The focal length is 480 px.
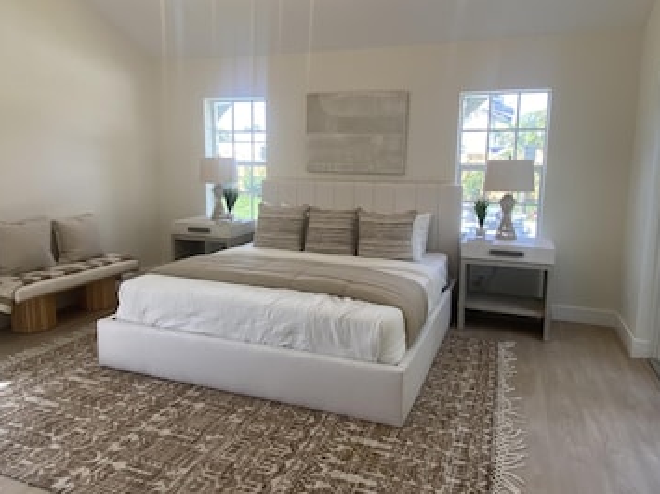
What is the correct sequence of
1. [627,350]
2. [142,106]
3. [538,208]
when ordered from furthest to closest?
[142,106], [538,208], [627,350]

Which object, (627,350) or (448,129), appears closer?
(627,350)

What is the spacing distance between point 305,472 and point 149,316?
1.45m

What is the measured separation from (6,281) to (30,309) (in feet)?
1.05

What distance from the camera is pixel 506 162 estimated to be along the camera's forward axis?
3812 millimetres

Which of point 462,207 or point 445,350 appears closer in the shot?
point 445,350

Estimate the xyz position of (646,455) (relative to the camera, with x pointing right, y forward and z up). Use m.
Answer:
(1.55, 2.38, -1.01)

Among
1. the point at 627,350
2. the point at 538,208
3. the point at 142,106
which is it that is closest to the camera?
the point at 627,350

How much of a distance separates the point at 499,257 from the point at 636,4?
85.3 inches

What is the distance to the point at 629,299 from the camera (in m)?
3.72

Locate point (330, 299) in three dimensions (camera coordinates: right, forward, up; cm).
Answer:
(0, 280, -30)

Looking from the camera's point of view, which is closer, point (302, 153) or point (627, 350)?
point (627, 350)

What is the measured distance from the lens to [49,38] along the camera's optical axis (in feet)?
13.7

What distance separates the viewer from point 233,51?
16.1 feet

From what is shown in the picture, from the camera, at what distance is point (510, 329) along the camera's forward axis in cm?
404

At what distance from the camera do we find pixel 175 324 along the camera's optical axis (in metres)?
3.00

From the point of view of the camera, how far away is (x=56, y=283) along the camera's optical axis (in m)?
3.87

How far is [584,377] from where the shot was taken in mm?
3176

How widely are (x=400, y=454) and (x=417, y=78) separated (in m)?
3.25

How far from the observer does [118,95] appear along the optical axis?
4945 mm

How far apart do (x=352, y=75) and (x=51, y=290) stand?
3.21m

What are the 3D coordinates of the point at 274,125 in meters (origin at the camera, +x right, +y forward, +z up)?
(-0.57, 4.91, 1.28)

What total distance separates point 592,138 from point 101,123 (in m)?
4.58
